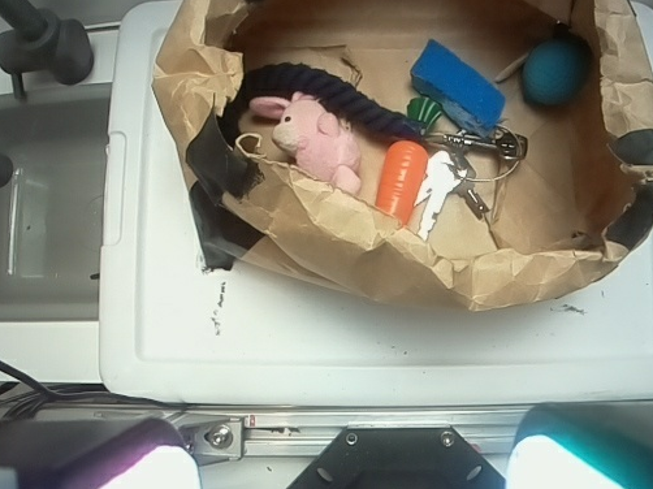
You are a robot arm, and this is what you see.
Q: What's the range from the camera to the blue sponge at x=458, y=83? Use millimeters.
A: 279
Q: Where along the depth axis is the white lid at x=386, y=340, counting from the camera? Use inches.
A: 11
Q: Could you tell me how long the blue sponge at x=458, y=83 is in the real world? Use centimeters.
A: 7
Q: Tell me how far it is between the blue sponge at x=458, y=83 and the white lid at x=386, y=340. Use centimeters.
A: 18
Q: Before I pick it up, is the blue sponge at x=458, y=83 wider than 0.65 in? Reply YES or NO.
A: YES
